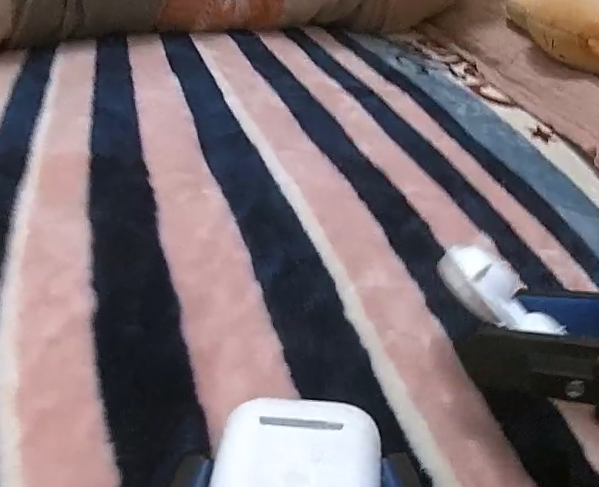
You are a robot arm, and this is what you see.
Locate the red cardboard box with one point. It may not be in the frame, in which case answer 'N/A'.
N/A
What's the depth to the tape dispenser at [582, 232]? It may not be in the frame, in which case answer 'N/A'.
N/A
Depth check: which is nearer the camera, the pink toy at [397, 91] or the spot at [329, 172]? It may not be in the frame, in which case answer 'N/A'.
N/A
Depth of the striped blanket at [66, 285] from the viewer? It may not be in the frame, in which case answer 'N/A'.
17.3 cm
